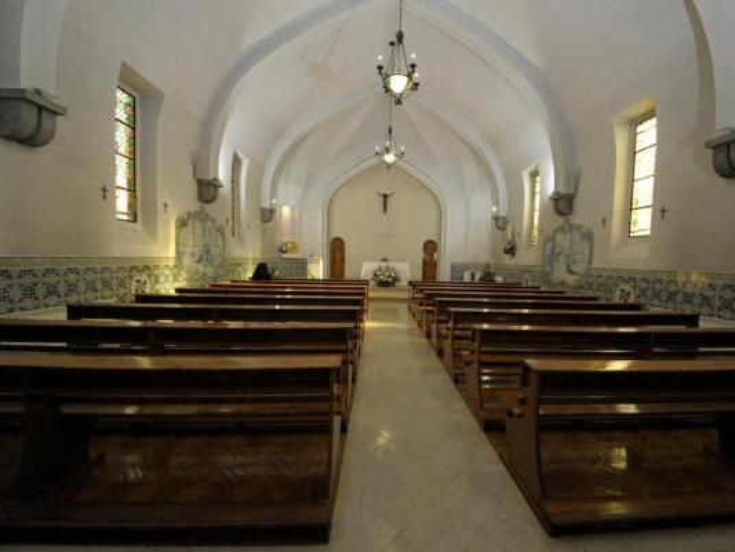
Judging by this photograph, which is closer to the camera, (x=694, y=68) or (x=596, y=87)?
(x=694, y=68)

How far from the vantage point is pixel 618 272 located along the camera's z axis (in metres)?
6.30

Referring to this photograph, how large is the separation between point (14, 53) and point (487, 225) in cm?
1284

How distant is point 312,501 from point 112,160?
17.5ft

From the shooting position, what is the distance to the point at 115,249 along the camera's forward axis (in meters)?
5.60

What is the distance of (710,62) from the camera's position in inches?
166

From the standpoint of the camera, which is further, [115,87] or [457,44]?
[457,44]

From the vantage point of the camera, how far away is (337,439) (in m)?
2.68

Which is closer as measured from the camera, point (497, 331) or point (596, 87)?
point (497, 331)

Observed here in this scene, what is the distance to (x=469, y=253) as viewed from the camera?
49.1 feet

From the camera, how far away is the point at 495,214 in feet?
41.2

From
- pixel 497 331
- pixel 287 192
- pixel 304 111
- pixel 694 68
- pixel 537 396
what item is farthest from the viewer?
pixel 287 192

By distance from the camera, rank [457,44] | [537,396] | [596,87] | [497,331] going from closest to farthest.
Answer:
1. [537,396]
2. [497,331]
3. [596,87]
4. [457,44]

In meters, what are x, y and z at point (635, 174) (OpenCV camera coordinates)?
(4.55, -1.72, 6.45)

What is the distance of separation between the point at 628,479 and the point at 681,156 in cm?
470

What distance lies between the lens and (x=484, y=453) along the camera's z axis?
8.53 feet

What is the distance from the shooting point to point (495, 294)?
6.35 m

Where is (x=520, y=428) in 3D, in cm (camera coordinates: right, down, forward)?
(89, 89, 226)

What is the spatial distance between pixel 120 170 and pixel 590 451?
6910 millimetres

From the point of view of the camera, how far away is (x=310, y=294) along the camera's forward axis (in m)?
5.89

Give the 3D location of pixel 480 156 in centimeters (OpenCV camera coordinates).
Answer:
(359, -377, 1234)

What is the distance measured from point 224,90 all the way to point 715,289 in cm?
850

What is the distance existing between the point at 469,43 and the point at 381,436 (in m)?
8.11
